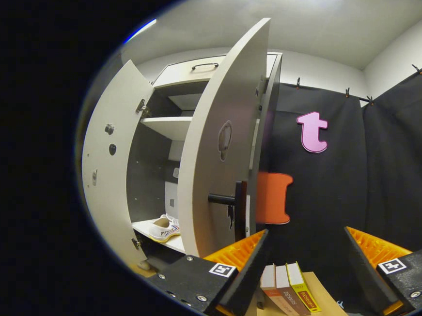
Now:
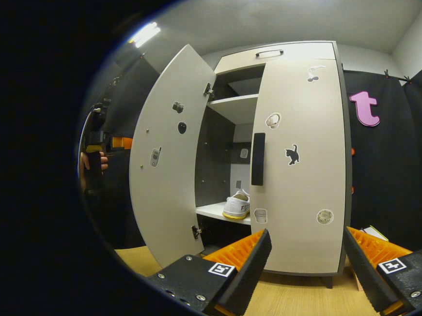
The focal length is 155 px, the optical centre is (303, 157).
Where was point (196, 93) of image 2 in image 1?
[128, 111]
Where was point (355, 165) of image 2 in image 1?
[290, 195]
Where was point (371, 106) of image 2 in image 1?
[320, 129]
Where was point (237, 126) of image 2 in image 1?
[173, 142]
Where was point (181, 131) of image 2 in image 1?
[112, 152]
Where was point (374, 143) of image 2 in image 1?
[316, 172]
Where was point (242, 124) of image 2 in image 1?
[178, 140]
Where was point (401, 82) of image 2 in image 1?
[362, 103]
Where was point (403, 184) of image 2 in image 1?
[347, 217]
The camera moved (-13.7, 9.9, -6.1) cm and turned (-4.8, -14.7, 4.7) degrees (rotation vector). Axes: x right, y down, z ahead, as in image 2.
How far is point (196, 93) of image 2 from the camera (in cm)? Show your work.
Match in image 1: (128, 111)
Lens distortion: too large to triangulate
Depth ~ 40.8 cm
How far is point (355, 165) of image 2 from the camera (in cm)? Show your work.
Match in image 1: (290, 195)
Lens distortion: too large to triangulate
Depth ~ 82.6 cm
